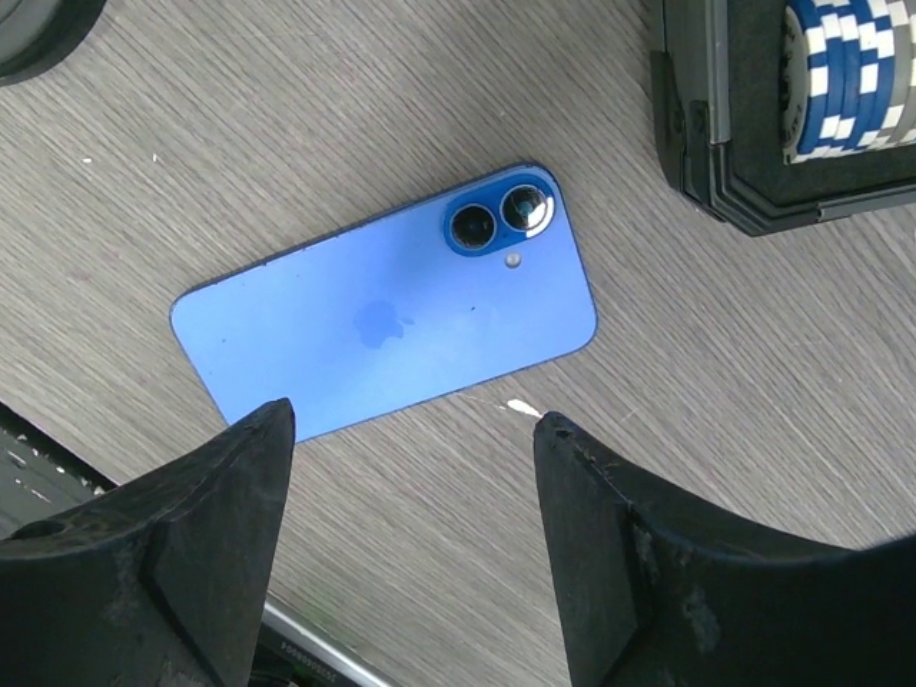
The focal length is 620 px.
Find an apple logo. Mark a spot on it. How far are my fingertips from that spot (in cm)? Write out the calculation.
Where the fingertips would meet: at (409, 415), depth ≈ 14.9 cm
Apple logo: at (379, 322), depth ≈ 22.5 cm
Forward = object depth - fingertip depth = 22.5 - 14.9 = 7.6 cm
Right of the fingertips ≈ -1.2 cm
Down from the fingertips ≈ -2.5 cm
Straight-line distance = √(forward² + right² + down²) = √(7.6² + (-1.2)² + (-2.5)²) = 8.1 cm
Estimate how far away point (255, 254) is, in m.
0.223
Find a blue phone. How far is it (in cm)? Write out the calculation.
Location: (434, 299)
Edge pixels: (199, 374), (578, 247)
Size in pixels = √((578 - 199)² + (374 - 247)²) = 400 px
Physical size ≈ 14.7 cm
Distance = focal length · physical size / size in pixels = 620 · 14.7 / 400 = 22.8 cm
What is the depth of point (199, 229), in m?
0.219
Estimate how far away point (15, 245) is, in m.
0.223
